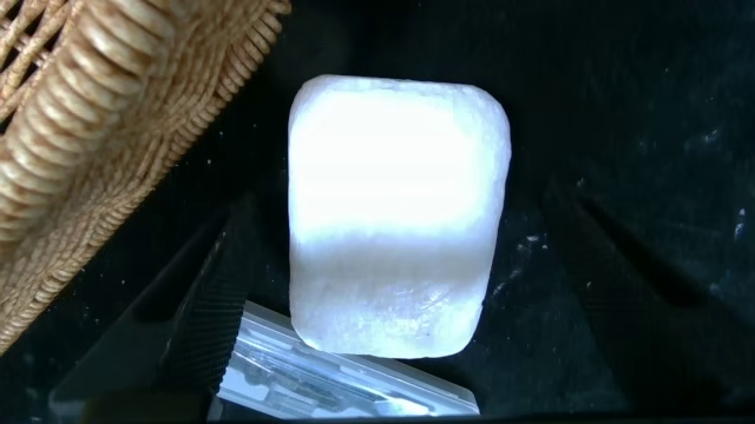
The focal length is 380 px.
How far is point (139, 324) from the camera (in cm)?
7.3
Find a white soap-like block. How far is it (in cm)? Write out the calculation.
Pixel: (399, 212)
Edge pixels: (386, 357), (403, 80)
Span in the image = √((403 − 386)² + (357 − 80)²) = 278 px
True span ≈ 8.2 cm
Distance from the camera = focal length × true span / span in the image = 380 × 8.2 / 278 = 11.2 cm
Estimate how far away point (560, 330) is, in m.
0.143
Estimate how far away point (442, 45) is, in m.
0.106
